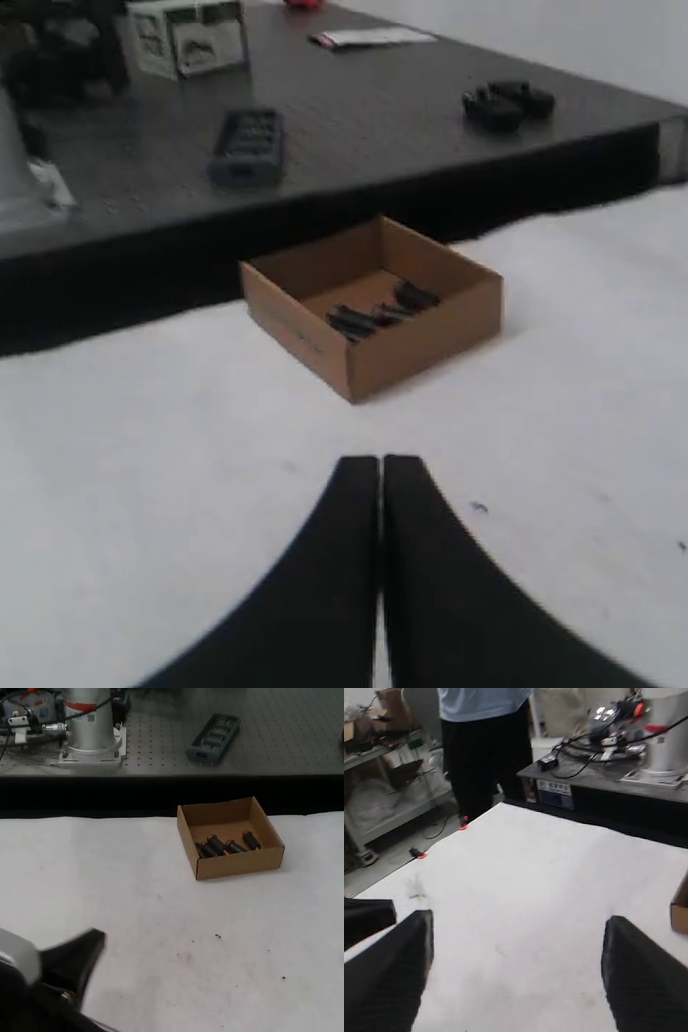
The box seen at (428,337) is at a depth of 507 mm.
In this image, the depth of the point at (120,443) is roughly 469 mm.
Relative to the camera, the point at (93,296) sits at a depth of 615 mm.
